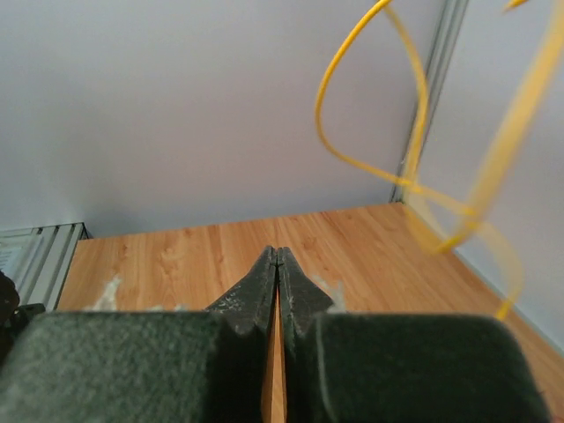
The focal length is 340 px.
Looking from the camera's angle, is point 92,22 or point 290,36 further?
point 290,36

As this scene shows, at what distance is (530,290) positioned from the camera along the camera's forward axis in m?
0.55

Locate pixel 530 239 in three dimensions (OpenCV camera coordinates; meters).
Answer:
(0.404, 0.048, 0.545)

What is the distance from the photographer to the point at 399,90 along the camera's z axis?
2.353 ft

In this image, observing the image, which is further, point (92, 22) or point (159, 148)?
point (159, 148)

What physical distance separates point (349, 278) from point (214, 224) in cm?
33.5

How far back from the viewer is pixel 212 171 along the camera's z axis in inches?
27.99

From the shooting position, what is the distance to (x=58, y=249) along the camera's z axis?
2.071 ft

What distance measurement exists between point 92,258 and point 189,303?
0.22m

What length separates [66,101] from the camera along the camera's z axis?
57.3cm

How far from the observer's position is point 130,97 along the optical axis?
595 mm

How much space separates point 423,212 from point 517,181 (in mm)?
251

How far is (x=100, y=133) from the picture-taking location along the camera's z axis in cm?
61.4

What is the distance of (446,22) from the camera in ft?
2.13

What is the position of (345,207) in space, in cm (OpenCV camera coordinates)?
(16.5, -0.4, 85.3)

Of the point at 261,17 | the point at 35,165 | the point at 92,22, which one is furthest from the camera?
the point at 35,165

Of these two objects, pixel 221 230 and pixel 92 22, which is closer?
pixel 92 22

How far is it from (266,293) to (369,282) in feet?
1.76

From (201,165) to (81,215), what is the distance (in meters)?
0.27

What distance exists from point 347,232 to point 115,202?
1.579 feet

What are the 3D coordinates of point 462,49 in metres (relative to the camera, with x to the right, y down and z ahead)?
(0.349, -0.305, 0.648)

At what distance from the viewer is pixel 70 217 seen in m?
0.69

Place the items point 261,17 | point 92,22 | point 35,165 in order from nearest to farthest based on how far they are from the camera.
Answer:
point 92,22
point 261,17
point 35,165
